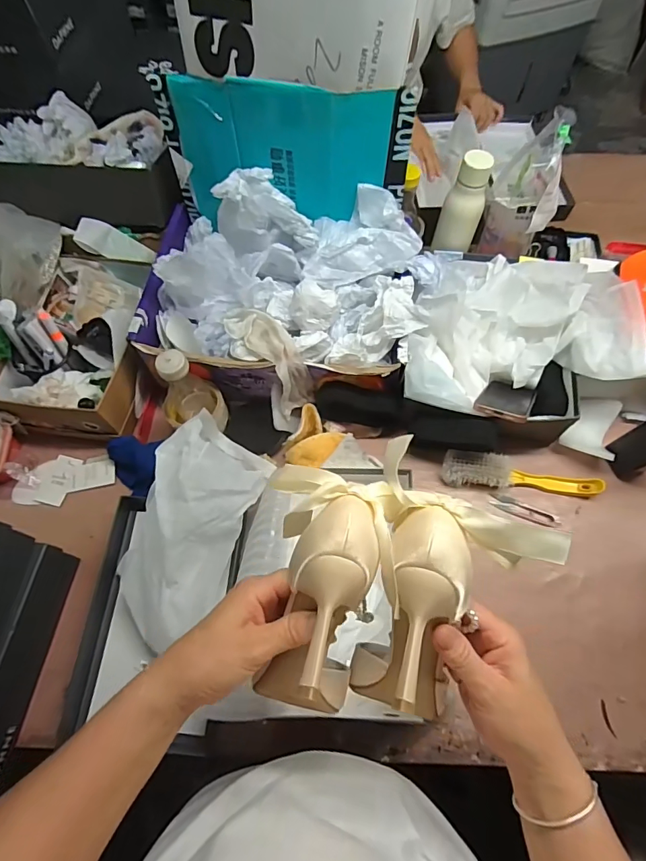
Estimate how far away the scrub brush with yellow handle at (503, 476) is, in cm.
68.3
